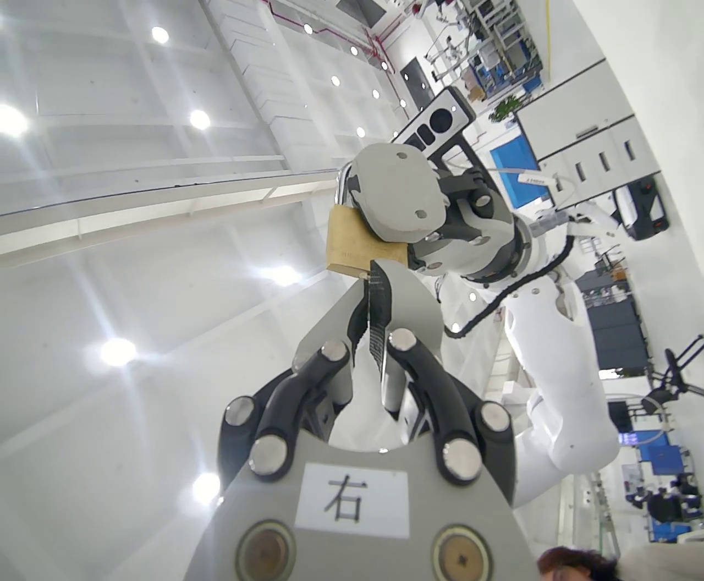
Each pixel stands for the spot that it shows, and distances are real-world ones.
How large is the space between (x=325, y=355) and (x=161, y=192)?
270.1 centimetres

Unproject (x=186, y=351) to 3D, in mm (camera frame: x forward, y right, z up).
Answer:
(2400, -1563, -699)

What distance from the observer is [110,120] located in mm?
2523

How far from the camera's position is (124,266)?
2.341m

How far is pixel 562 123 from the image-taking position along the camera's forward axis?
1494mm

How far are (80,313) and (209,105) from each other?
2.971 meters

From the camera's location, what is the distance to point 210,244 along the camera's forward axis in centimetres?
291.5

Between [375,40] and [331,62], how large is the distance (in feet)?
6.638

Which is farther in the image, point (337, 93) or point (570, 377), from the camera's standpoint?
point (337, 93)

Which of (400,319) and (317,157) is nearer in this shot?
(400,319)

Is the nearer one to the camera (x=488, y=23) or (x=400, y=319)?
(x=400, y=319)

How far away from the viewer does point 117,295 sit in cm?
223.4

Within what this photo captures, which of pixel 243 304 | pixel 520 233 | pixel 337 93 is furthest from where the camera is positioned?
pixel 337 93

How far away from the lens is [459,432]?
0.065 meters

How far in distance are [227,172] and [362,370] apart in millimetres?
3132

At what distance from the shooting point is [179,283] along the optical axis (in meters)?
2.611

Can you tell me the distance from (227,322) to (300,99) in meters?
3.531

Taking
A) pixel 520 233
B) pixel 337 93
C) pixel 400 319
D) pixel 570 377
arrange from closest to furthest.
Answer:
pixel 400 319
pixel 520 233
pixel 570 377
pixel 337 93

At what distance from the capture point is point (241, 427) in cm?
7.1

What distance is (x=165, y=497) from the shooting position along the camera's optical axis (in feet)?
6.453

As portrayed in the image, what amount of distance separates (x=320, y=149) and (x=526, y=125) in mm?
3046

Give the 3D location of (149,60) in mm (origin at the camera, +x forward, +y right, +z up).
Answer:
(2996, -2549, 2688)

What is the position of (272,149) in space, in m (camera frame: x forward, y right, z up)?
(3.763, -1.170, 1.842)
